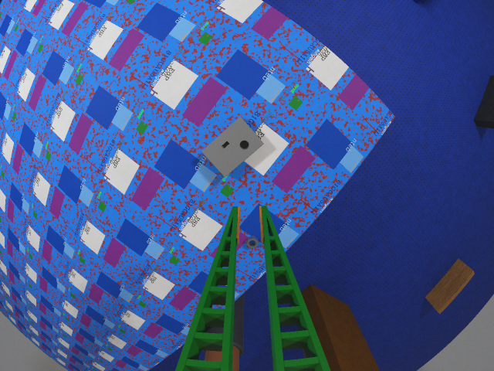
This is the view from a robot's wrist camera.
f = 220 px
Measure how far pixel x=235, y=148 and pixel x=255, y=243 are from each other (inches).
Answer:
6
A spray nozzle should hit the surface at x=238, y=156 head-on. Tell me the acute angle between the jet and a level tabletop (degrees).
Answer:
90
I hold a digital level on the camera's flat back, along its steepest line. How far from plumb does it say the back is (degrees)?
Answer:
74
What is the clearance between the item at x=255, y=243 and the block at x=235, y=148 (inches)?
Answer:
4
